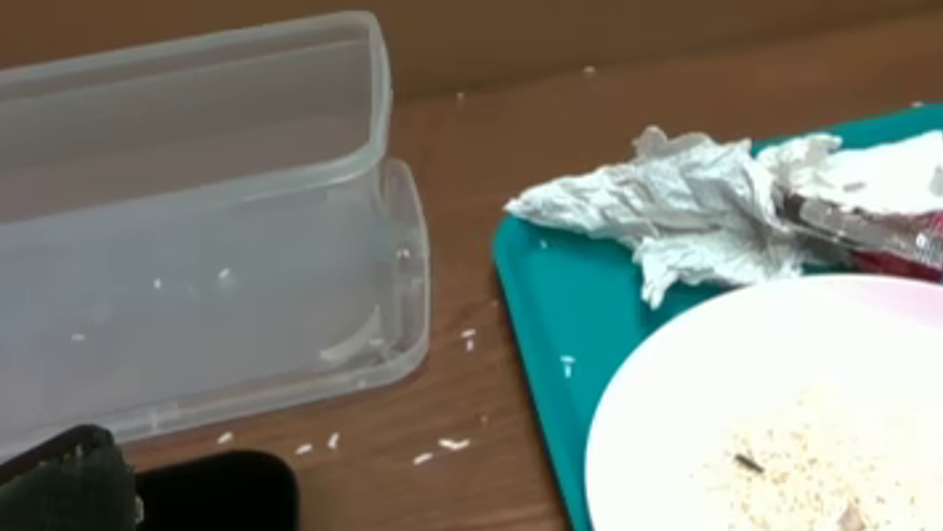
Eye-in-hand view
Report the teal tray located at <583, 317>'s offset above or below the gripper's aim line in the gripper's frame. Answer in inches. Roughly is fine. You'd move 6 inches down.
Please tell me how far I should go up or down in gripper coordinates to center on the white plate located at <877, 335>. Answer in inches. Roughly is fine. The gripper should go 5 inches down.
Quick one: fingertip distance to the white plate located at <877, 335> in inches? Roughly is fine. About 11 inches straight-line.
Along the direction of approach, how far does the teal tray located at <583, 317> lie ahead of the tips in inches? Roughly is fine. It's 9 inches.
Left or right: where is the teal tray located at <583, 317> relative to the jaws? Right, judging by the image.
